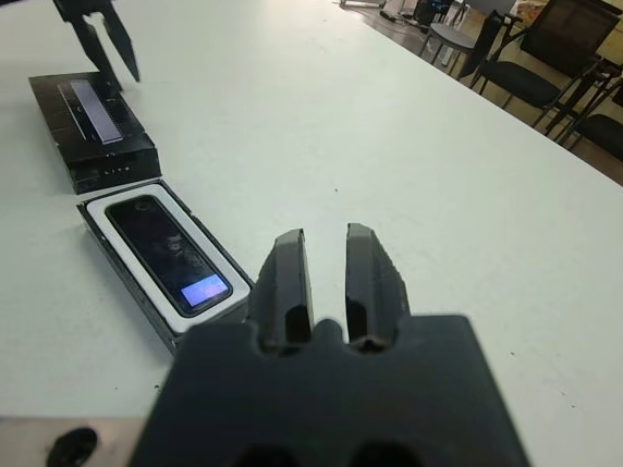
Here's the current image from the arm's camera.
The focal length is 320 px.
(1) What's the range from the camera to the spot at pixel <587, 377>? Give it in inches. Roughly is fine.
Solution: The depth of the spot at pixel <587, 377> is 8 in.
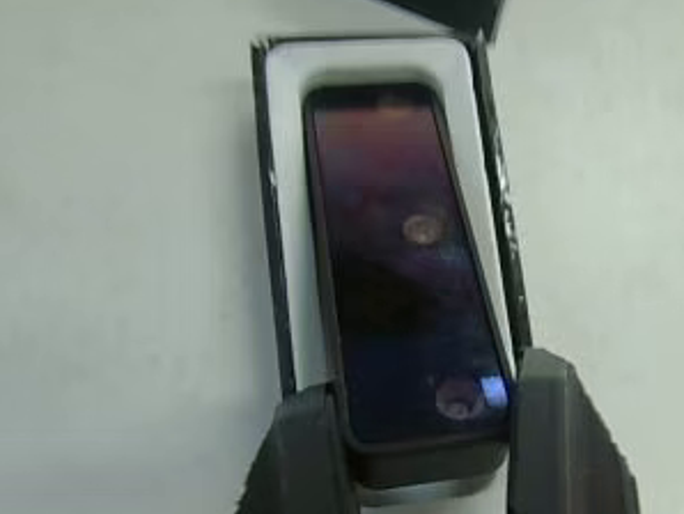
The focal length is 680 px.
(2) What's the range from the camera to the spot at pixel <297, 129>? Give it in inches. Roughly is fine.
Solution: The depth of the spot at pixel <297, 129> is 6 in.
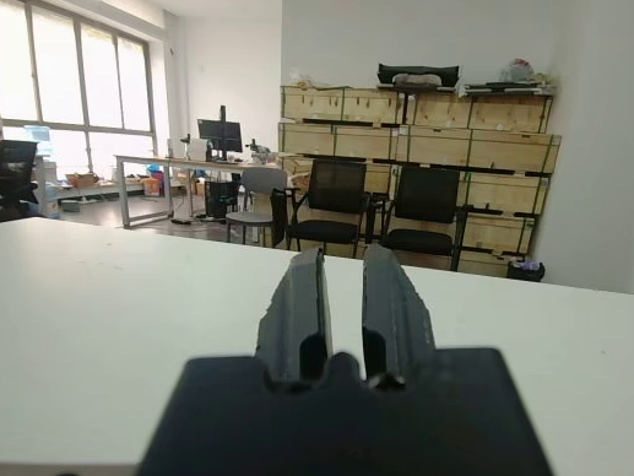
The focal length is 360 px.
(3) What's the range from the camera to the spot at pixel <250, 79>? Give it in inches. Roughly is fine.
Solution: The depth of the spot at pixel <250, 79> is 187 in.
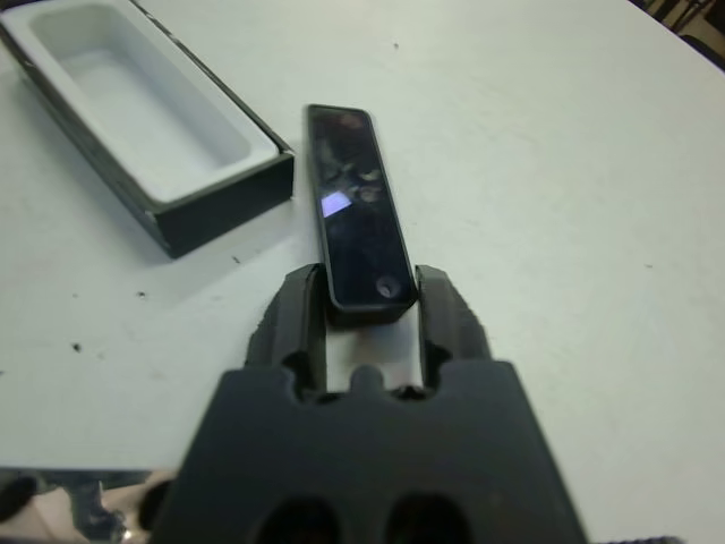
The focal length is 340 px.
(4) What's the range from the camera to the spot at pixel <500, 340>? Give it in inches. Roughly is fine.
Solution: The depth of the spot at pixel <500, 340> is 5 in.
